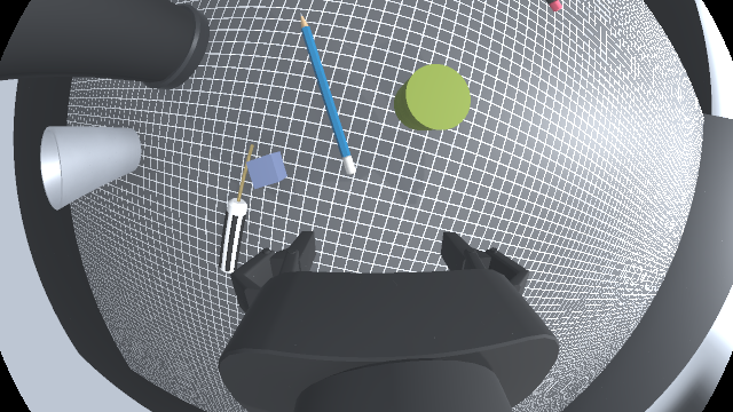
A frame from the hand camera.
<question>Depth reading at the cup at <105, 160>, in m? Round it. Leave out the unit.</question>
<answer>0.13</answer>
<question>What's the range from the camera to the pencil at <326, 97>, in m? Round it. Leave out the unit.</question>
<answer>0.18</answer>
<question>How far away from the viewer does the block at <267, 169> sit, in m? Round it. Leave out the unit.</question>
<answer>0.18</answer>
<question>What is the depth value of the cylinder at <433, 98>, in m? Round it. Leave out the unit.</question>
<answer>0.13</answer>
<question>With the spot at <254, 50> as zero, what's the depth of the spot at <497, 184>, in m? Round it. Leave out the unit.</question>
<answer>0.04</answer>
